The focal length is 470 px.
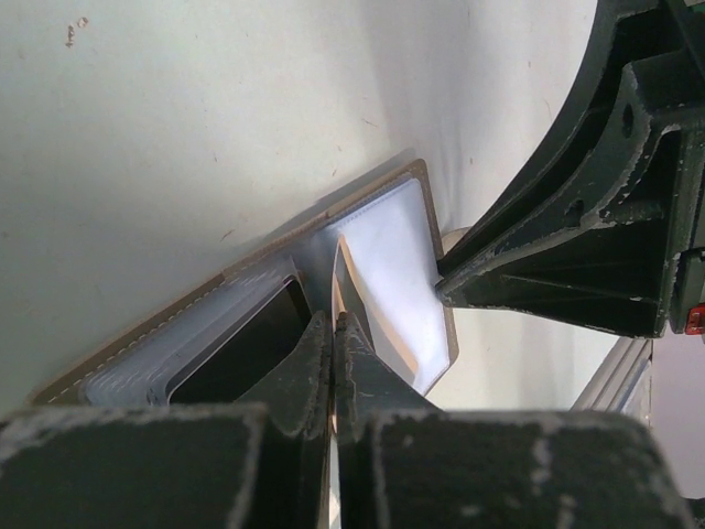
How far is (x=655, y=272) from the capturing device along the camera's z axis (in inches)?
5.73

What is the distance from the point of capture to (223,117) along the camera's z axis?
13.5 cm

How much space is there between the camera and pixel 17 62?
9.8 cm

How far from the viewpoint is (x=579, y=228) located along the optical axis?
0.135 metres

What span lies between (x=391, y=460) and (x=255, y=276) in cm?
11.8

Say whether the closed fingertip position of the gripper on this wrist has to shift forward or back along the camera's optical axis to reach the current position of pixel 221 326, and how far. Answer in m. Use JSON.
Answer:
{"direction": "back", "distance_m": 0.018}

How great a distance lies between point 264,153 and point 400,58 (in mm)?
80

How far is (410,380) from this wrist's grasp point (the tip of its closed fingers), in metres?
0.069

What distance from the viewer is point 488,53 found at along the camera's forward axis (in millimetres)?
240

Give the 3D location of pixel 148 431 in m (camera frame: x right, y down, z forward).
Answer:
(-0.014, 0.012, 0.032)

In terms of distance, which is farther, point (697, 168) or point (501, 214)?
point (501, 214)

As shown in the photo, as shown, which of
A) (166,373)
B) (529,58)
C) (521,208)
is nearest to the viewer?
(166,373)

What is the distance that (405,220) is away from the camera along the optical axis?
7.52 inches

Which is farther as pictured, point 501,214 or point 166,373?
point 501,214

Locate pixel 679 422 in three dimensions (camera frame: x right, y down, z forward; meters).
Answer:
(0.405, 0.196, 0.593)

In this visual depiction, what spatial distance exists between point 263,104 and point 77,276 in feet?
0.240

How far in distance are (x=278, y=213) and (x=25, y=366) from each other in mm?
80

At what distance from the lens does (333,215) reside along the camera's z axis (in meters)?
0.170

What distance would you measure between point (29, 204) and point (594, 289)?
0.547ft

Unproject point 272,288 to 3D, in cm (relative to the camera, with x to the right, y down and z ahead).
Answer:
(-2.4, 0.7, 14.4)

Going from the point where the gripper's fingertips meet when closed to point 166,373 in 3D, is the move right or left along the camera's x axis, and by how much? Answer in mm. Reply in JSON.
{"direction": "left", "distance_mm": 41}

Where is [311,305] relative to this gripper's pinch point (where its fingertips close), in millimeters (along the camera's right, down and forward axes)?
(-8, -4, 11)

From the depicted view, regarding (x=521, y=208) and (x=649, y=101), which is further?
(x=521, y=208)

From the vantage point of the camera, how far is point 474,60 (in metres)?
0.231

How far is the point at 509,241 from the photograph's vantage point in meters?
0.164

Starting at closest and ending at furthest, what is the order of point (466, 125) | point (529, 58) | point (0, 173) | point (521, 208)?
point (0, 173) < point (521, 208) < point (466, 125) < point (529, 58)
